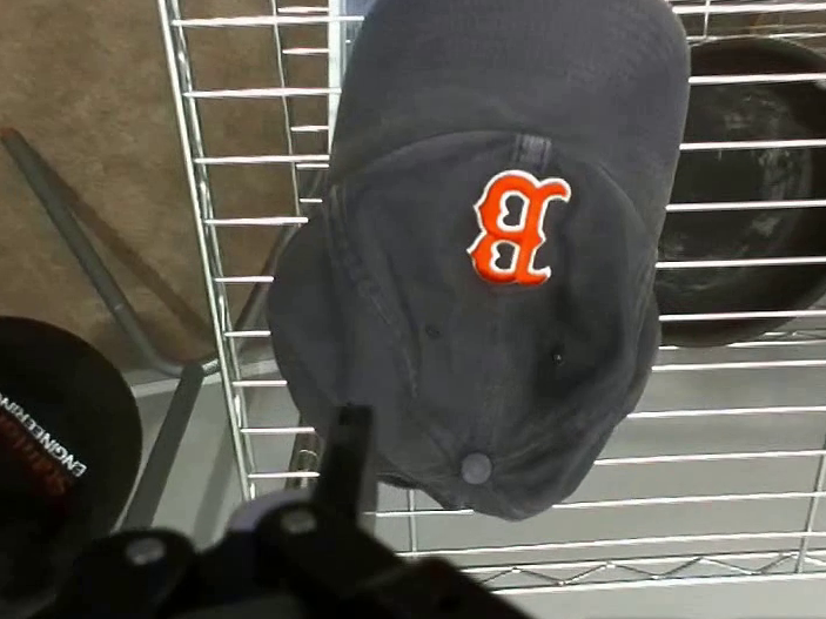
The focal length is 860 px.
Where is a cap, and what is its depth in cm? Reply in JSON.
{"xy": [462, 310], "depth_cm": 37.5}
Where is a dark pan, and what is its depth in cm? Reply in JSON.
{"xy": [801, 108], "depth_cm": 71.2}
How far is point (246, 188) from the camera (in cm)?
138.9
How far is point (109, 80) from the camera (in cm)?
130.5
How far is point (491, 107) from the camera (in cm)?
35.2
